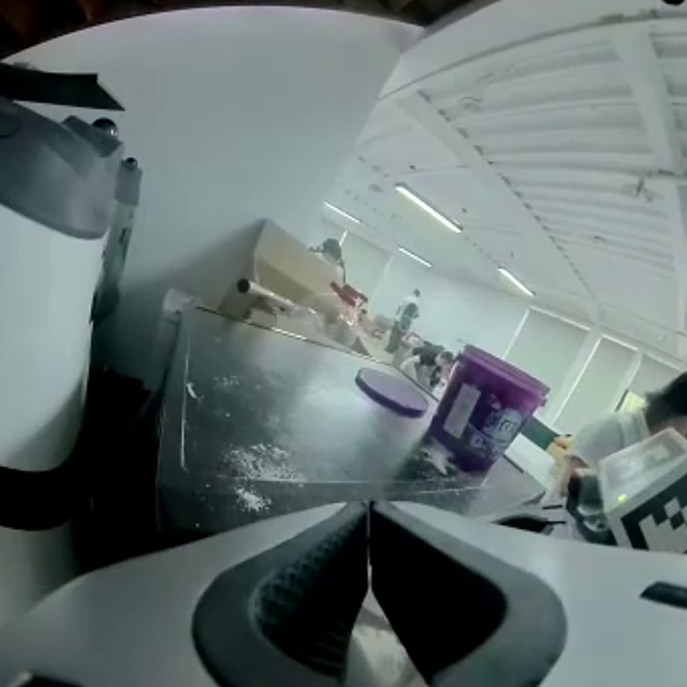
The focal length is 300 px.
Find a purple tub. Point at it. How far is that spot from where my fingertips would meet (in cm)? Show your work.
Where the fingertips would meet: pixel (385, 497), depth: about 11.0 cm
Purple tub: pixel (485, 413), depth: about 43.7 cm
Ahead = object depth - fingertip depth = 43.7 - 11.0 = 32.7 cm
Right of the fingertips: about 17.5 cm
Down from the fingertips: about 3.2 cm
Distance = sqrt(ahead^2 + right^2 + down^2) = sqrt(32.7^2 + 17.5^2 + 3.2^2) = 37.2 cm
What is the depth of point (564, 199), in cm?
241.5
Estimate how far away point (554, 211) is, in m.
2.734
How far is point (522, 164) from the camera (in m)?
2.277
